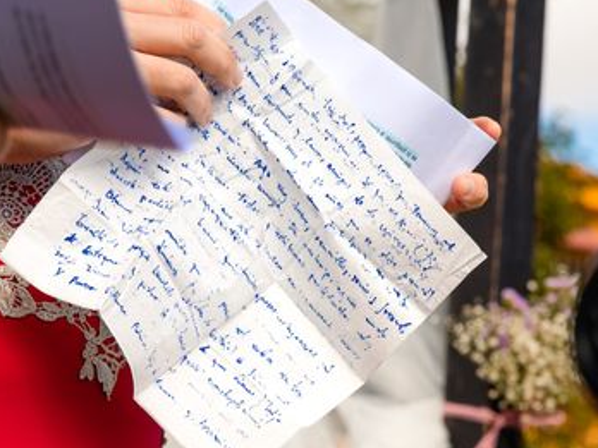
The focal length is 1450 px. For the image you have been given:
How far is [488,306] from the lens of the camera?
2461 mm

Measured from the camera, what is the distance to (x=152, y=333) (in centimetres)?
105

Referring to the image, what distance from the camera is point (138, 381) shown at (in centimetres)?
104

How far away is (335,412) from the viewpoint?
2361 millimetres

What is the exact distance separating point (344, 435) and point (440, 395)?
193 mm

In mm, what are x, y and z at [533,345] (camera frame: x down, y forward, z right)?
(201, 2367, 387)

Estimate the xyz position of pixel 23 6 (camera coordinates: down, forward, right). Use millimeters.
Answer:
(-98, 661, -124)

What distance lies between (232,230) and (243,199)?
25 millimetres

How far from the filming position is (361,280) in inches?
42.9

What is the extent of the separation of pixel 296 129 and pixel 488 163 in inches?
56.9

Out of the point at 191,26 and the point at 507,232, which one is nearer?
the point at 191,26

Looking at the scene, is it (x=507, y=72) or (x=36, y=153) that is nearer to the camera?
(x=36, y=153)

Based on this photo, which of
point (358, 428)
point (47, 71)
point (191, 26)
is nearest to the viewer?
point (47, 71)

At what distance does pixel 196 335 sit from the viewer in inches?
42.2

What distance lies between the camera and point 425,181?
113 cm

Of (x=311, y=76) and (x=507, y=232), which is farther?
(x=507, y=232)

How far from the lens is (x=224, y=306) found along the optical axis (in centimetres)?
108

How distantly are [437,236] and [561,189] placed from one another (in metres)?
5.74

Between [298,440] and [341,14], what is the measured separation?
711mm

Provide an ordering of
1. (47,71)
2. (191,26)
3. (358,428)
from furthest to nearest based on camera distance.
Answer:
(358,428) > (191,26) > (47,71)

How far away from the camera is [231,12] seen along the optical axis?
3.63 feet

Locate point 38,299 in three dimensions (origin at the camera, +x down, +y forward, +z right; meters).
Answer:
(0.06, 1.10, -0.20)

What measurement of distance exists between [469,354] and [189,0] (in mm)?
1482
